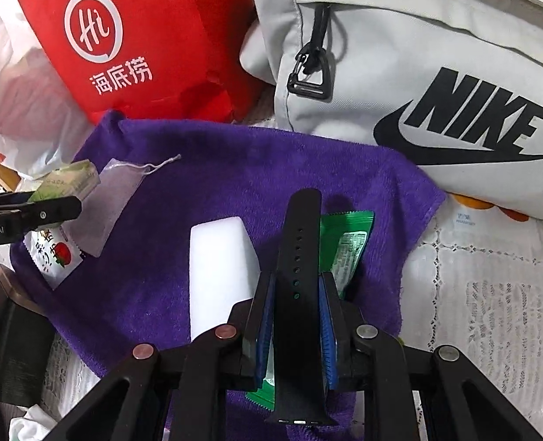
**Question:** Is pixel (245, 14) or pixel (69, 141) the nearer one?
**Answer:** pixel (245, 14)

**Question:** Tell which is farther away: pixel (189, 109) or pixel (133, 12).
**Answer:** pixel (189, 109)

**Question:** Along the viewing direction, how far away is pixel (192, 233)? Report lengths in millimeters.
**Answer:** 146 mm

**Question:** What's the depth to pixel (106, 26)? Report lengths in millimeters.
**Answer:** 162 mm

**Question:** Can you estimate how far pixel (192, 233) is from pixel (245, 14)? Report lengths in millimeters.
**Answer:** 217 mm

**Question:** Give me the direct distance from pixel (396, 238) to pixel (133, 12). Report lengths in millimeters.
**Answer:** 264 mm

**Question:** How far would I have to move to get from pixel (106, 26) to pixel (189, 109) in a straight line? Report lengths in millimeters.
**Answer:** 125 mm

**Question:** How far is pixel (396, 238) from me, looking through this camera? Report lengths in millimeters.
**Answer:** 146 mm

